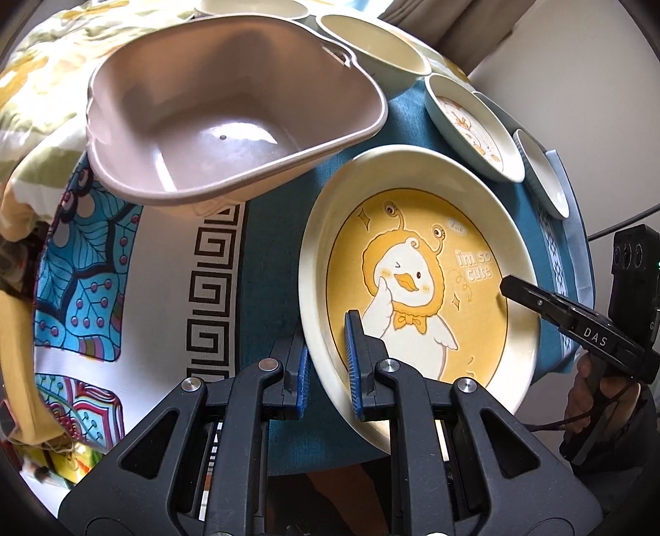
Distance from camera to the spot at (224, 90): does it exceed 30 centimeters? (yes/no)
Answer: No
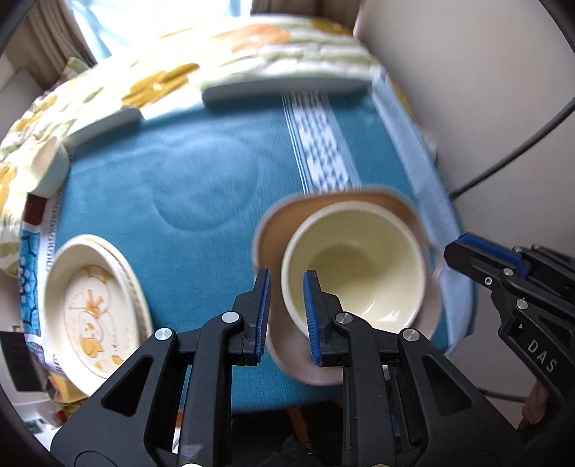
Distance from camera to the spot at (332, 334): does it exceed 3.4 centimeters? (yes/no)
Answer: Yes
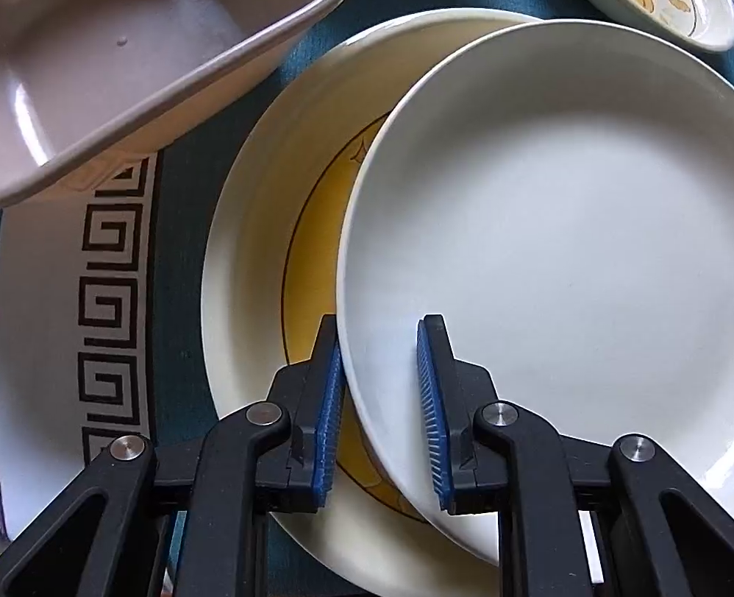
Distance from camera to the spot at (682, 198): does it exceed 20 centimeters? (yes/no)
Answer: No
